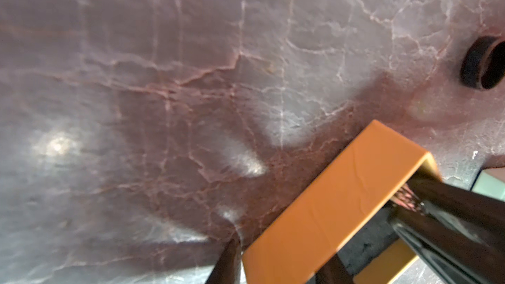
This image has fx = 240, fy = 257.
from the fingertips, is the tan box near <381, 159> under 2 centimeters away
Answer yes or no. no
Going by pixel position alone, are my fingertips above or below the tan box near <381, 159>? below
